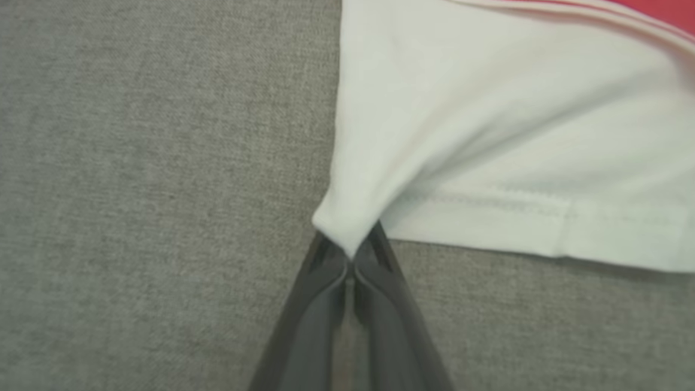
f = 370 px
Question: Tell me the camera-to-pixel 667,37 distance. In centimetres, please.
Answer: 11.7 cm

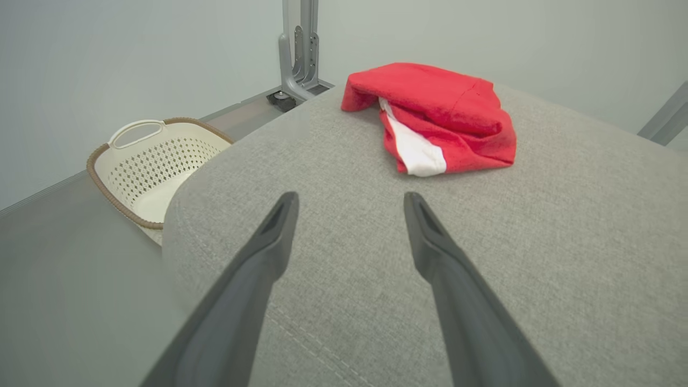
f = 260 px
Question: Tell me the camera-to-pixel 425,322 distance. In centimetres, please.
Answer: 16.1 cm

